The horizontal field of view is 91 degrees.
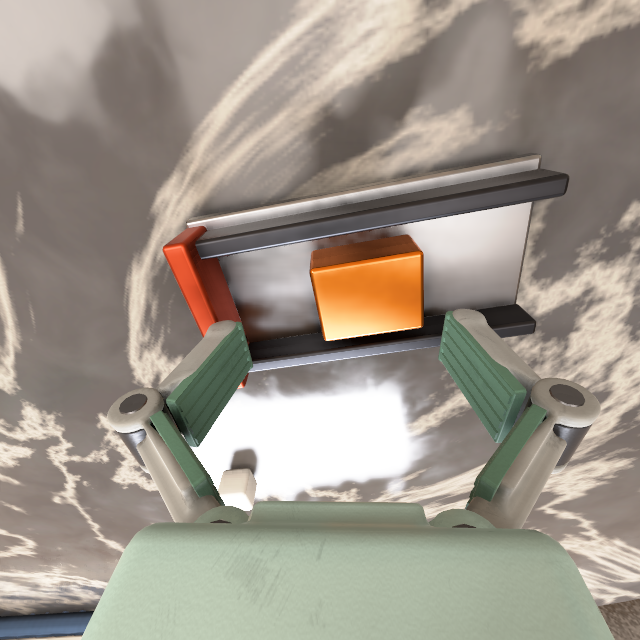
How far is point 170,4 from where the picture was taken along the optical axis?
0.109 metres

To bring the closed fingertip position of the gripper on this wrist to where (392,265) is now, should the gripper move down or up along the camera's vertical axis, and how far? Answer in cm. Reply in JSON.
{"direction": "up", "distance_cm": 2.7}

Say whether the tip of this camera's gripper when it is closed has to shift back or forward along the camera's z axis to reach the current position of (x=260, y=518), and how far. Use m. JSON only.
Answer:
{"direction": "back", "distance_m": 0.080}

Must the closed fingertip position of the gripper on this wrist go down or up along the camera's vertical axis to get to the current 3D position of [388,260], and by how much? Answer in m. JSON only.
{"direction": "up", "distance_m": 0.029}

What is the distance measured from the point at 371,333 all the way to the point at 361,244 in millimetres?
39

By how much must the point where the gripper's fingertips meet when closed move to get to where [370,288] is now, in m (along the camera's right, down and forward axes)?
(0.012, -0.019, -0.010)

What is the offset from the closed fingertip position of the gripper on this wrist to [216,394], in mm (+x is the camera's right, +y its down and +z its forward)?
(-47, 21, -22)

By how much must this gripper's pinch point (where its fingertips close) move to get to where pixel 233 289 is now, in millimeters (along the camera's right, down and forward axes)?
(-51, -21, 17)

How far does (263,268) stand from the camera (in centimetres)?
14.7

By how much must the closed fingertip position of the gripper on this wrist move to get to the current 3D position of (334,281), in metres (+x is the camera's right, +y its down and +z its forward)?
(-0.003, -0.022, -0.012)

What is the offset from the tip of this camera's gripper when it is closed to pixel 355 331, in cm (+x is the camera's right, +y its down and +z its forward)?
(0.7, -0.1, 0.1)

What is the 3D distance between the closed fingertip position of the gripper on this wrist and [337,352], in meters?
0.018

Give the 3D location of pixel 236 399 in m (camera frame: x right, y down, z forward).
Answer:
(-0.057, 0.055, 0.214)

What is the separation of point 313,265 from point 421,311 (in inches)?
1.95

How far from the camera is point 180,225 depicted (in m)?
0.150

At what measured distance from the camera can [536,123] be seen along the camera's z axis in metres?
0.127

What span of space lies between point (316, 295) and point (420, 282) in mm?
42

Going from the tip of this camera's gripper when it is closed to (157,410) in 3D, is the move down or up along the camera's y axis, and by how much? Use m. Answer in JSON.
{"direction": "down", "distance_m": 0.021}

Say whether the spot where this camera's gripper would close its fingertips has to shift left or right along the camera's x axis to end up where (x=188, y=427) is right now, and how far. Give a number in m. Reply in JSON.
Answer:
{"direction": "left", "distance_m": 0.052}

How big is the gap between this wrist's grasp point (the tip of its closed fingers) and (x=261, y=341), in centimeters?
5.1
